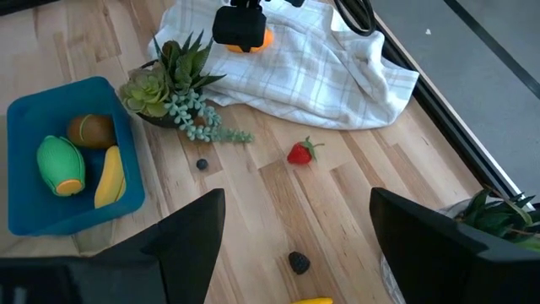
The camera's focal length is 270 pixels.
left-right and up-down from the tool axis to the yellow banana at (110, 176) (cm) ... left 22.4 and down 9.5
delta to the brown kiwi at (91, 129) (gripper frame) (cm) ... left 25.4, down 4.0 and forward 24.9
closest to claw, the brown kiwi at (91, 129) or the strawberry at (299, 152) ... strawberry
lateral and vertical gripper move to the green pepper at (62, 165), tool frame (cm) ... left 28.3 and down 7.8
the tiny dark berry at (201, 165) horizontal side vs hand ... left
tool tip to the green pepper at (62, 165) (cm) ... 36.7
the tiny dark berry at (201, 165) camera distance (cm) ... 38.4
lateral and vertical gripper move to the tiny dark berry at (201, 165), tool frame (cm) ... left 11.6 and down 9.4
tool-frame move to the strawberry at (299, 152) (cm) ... right 2.1, down 7.4 and forward 25.5
